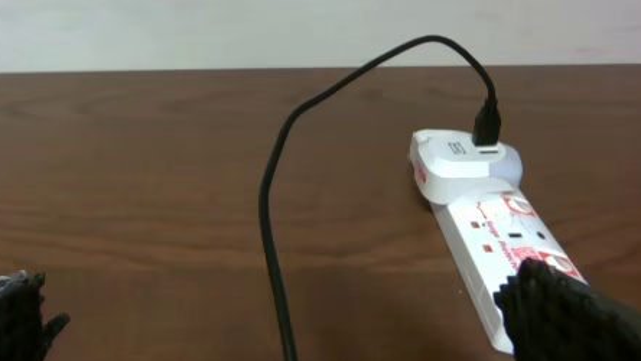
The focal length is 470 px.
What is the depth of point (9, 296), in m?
0.084
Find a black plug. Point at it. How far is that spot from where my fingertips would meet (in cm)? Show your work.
Where the fingertips would meet: at (261, 313), depth ≈ 9.5 cm
Black plug: at (487, 129), depth ≈ 33.4 cm
Forward = object depth - fingertip depth = 33.4 - 9.5 = 23.9 cm
Right of the fingertips ≈ 16.1 cm
Down from the fingertips ≈ -4.3 cm
Total distance = √(forward² + right² + down²) = √(23.9² + 16.1² + (-4.3)²) = 29.1 cm
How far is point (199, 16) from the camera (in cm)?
59.1
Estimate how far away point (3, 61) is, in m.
0.634
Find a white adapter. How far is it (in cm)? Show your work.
Pixel: (467, 174)
Edges: (450, 248), (532, 210)
Size in the image = √((532 - 450)² + (248 - 210)²) = 90 px
True size ≈ 6.5 cm
Depth = focal length · true size / size in the image = 470 · 6.5 / 90 = 33.9 cm
